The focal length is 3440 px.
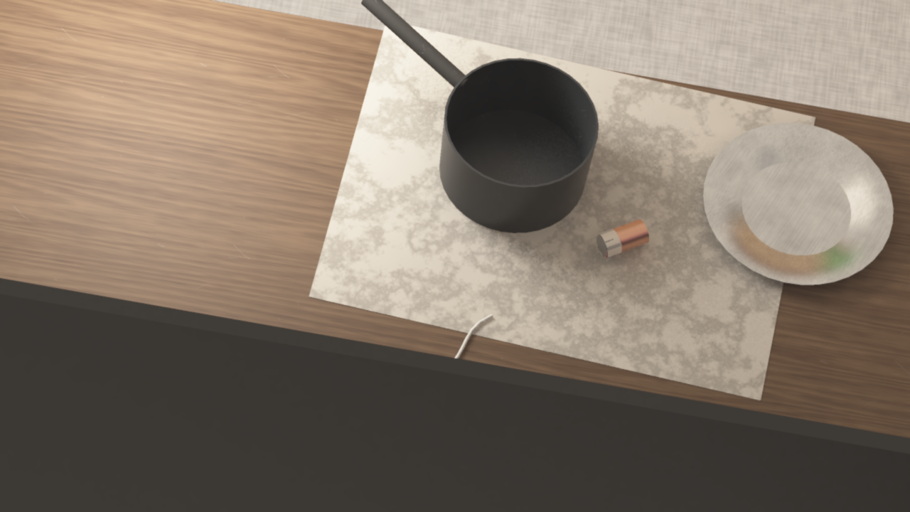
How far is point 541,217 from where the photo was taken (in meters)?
4.445

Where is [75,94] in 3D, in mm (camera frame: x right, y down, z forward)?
(-500, -212, 4523)

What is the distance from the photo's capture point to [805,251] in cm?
448.6

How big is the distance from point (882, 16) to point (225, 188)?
1.477 meters

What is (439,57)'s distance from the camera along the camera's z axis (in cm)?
445.4

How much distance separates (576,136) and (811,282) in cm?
36.6

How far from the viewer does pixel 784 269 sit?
445.7cm

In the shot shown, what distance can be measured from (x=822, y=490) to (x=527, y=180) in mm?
799

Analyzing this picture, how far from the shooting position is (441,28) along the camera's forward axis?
5.438 m

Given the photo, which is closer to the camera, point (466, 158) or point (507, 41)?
point (466, 158)

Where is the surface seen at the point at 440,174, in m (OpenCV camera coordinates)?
(-0.019, -0.107, 4.498)

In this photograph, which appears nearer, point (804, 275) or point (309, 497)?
point (309, 497)

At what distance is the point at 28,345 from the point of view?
12.686 ft

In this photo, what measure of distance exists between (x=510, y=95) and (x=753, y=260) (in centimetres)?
39.1

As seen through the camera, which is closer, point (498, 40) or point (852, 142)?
point (852, 142)

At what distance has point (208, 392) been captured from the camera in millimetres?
3896

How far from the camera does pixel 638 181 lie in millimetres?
4526

